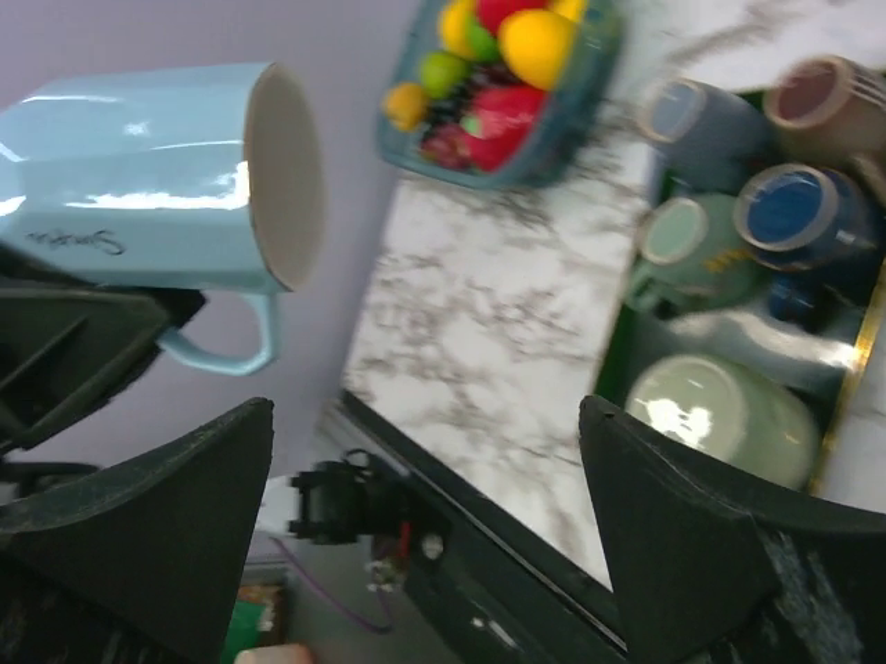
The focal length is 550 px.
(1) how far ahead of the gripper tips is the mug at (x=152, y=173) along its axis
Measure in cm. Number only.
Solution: 6.5
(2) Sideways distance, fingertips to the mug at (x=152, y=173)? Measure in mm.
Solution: left 84
